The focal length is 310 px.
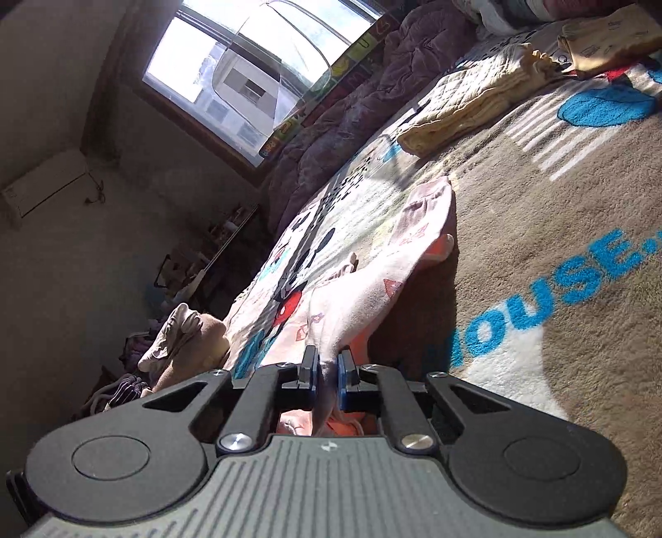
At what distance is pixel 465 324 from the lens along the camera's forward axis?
176 mm

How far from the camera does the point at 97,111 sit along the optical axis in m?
1.69

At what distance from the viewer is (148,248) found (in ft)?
6.61

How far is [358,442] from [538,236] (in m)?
0.17

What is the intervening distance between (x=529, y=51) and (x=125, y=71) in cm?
257.4

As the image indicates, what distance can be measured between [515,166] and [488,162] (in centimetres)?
4.9

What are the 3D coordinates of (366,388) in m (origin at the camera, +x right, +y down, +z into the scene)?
(0.012, 0.032, 0.088)

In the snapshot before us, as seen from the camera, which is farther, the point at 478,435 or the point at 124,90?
the point at 124,90

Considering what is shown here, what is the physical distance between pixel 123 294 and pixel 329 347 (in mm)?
2081

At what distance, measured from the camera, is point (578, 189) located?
0.14 metres

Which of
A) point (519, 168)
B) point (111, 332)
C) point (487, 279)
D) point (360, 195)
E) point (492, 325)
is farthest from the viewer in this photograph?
point (111, 332)

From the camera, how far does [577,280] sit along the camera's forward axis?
0.391 ft

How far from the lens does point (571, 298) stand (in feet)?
0.39

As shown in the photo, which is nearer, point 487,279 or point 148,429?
point 148,429

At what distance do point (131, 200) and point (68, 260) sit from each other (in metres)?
0.78

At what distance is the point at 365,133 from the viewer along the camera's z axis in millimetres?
1277

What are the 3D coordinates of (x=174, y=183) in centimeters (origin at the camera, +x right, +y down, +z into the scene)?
(-119.6, -75.3, 213.0)

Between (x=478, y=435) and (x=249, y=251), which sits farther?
(x=249, y=251)

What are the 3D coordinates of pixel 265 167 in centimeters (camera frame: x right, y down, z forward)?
(-40.1, -73.1, 188.9)

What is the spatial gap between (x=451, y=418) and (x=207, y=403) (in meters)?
0.06

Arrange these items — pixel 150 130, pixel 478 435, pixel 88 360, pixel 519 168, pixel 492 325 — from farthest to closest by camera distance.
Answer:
pixel 150 130, pixel 88 360, pixel 519 168, pixel 492 325, pixel 478 435

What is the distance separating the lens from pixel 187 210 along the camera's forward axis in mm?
2267

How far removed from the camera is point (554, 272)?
0.14m
